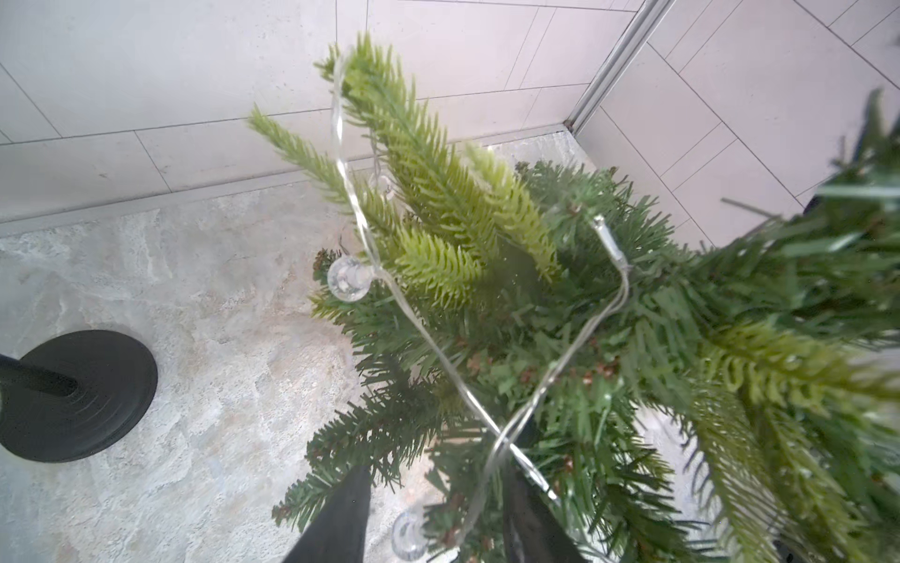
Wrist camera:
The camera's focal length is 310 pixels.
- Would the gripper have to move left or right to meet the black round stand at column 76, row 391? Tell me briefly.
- The answer is left.
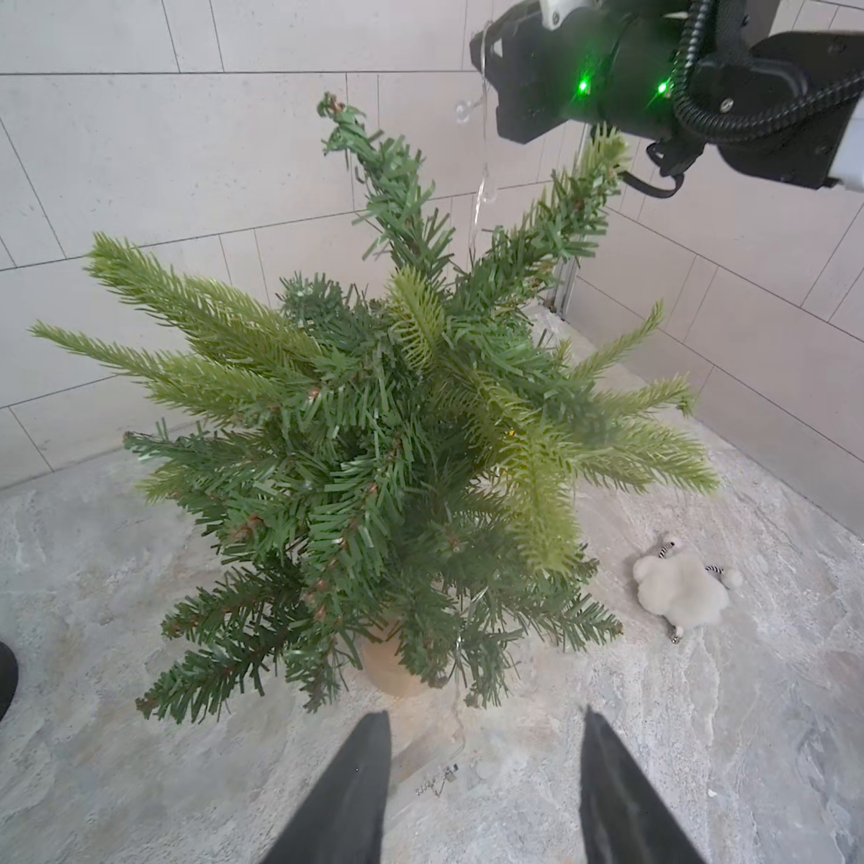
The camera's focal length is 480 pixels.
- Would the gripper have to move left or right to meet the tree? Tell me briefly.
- The answer is left.
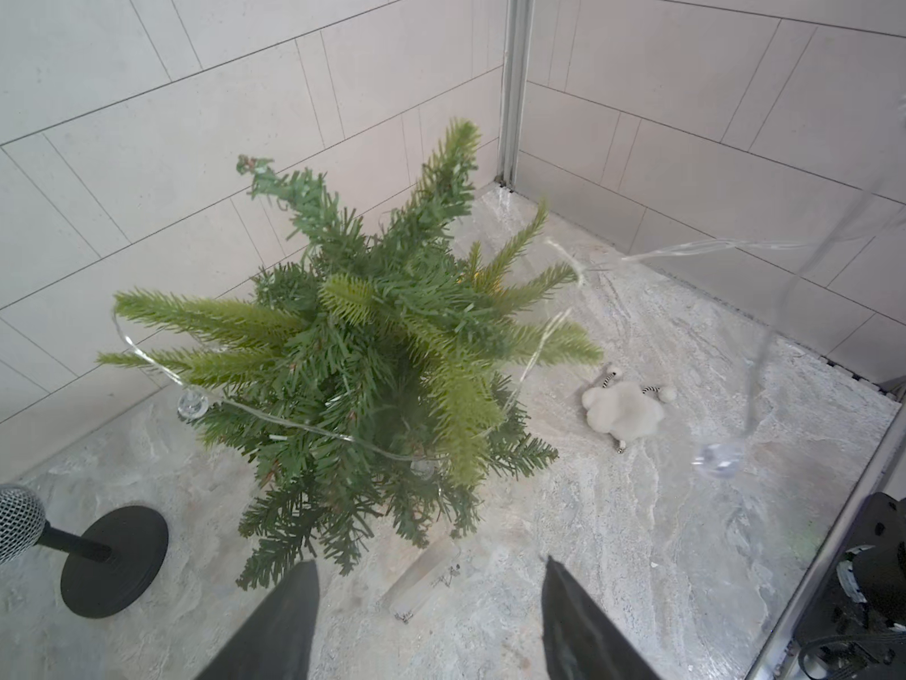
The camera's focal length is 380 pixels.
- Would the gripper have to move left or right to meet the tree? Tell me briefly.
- The answer is left.
